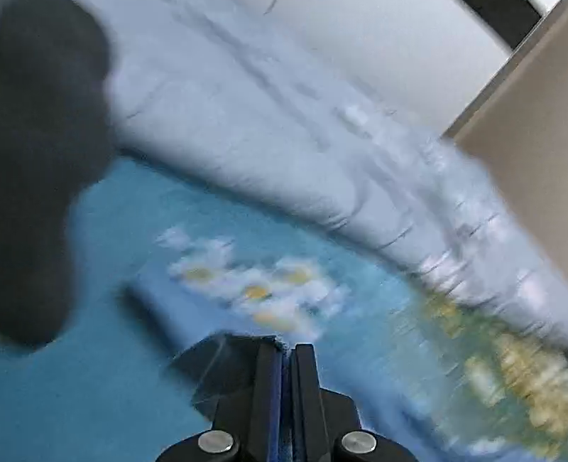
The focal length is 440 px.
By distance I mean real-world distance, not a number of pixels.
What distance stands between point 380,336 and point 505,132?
318.7 cm

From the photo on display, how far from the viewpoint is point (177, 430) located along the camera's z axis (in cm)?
28.2

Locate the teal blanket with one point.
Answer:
[1, 448]

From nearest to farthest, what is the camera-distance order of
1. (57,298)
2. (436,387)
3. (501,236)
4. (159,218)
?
1. (57,298)
2. (159,218)
3. (436,387)
4. (501,236)

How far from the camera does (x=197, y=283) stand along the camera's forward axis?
40.4 cm

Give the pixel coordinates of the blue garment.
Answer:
(214, 364)

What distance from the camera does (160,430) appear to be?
0.899 ft

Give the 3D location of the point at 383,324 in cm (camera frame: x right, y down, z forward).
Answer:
(12.5, 11.8, 53.3)

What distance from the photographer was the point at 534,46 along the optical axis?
118.05 inches

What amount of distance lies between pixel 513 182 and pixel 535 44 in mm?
1305

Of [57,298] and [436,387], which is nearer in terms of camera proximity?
[57,298]

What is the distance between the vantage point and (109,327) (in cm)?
30.9

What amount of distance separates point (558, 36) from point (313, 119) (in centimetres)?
329.2

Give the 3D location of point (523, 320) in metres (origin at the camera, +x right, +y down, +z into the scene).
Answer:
(0.482, 0.177, 0.769)

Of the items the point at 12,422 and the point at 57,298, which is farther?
the point at 12,422

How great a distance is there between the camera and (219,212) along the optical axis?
50.0 cm

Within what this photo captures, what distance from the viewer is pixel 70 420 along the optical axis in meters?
0.238

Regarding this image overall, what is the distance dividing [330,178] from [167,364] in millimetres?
384

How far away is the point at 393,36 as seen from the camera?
171.3 cm
